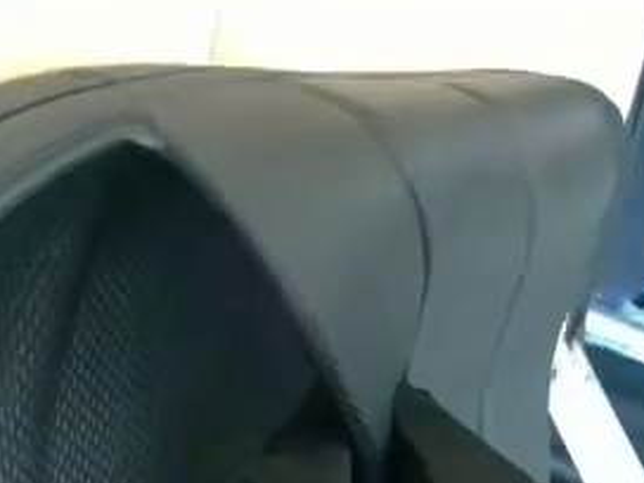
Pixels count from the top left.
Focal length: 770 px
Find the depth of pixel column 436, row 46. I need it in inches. 8.0 in
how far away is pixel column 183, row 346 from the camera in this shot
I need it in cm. 12.2 cm
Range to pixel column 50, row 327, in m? 0.105 m
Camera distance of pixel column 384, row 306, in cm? 10.5 cm
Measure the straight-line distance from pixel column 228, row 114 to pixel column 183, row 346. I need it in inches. 1.6 in
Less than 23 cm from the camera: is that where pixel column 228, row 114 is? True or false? true
